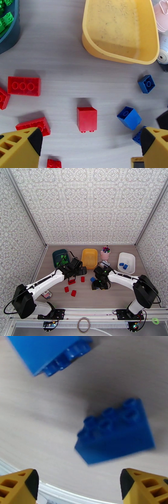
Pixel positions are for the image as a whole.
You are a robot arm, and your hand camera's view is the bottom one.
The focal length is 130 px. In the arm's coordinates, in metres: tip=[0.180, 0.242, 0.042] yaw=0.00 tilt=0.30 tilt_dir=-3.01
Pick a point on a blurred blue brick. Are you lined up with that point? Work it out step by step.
Blurred blue brick: at (115, 437)
Going straight down, the gripper lands at: (93, 449)
Gap right in the image ≈ 0.017 m
Gap up in the image ≈ 0.045 m
Image right, in the arm's axes = (cos(yaw), sin(yaw)) = (cos(0.00), sin(0.00)) = (1.000, 0.000)
Image up, in the arm's axes = (-sin(yaw), cos(yaw)) = (0.000, 1.000)
Move = gap right × image right + gap up × image up = 0.017 × (1.000, 0.000) + 0.045 × (0.000, 1.000) = (0.017, 0.045) m
New position = tip + move = (0.180, 0.242) + (0.017, 0.045) = (0.197, 0.287) m
Distance to move = √(0.017² + 0.045²) = 0.048 m
Lined up (within 0.02 m)? 0.048 ≥ 0.02, so no
